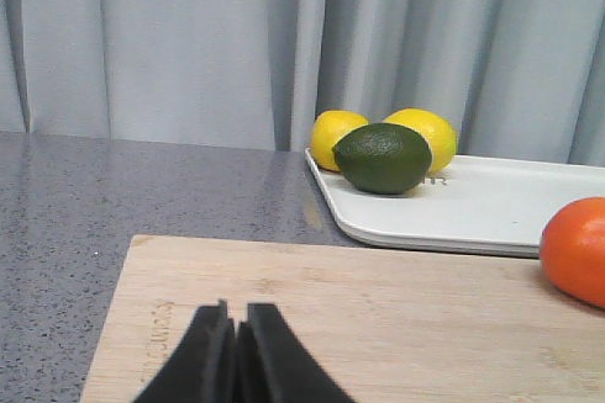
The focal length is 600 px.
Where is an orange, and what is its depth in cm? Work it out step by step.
Position in the image: (589, 253)
Opposite edges: (584, 197), (584, 301)
Apparent size = 301 - 197 = 104 px
Actual size ≈ 6.2 cm
Depth = focal length × actual size / apparent size = 600 × 6.2 / 104 = 35.8 cm
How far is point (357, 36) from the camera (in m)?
0.69
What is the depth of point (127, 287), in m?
0.32
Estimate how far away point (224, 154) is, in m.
0.67
